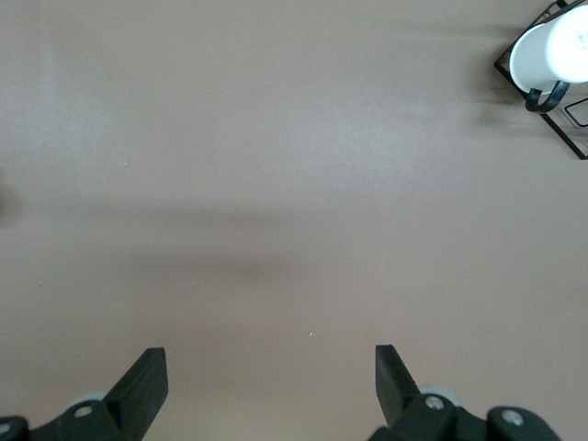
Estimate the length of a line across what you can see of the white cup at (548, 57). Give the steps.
Real span ~ 9.6 cm
Endpoints: (548, 22), (548, 93)
Span in the image = 93 - 22 = 71 px
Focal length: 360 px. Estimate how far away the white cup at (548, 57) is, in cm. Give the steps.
Distance = focal length * real span / span in the image = 360 * 9.6 / 71 = 48.7 cm
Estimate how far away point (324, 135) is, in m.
0.606
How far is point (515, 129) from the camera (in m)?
0.599
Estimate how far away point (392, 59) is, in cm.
58.5
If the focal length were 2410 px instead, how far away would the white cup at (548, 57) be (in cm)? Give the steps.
Distance = focal length * real span / span in the image = 2410 * 9.6 / 71 = 325.9 cm
